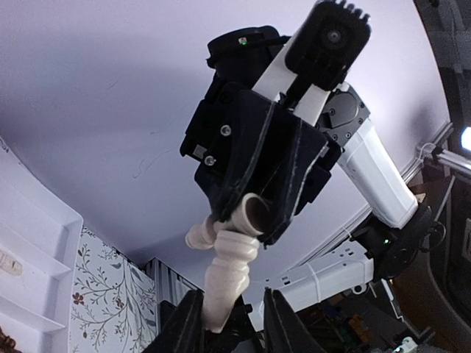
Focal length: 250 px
* **tool tip to the white tray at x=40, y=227 along axis (cm):** 15
* **the white tray side relative to gripper (left/right):** left
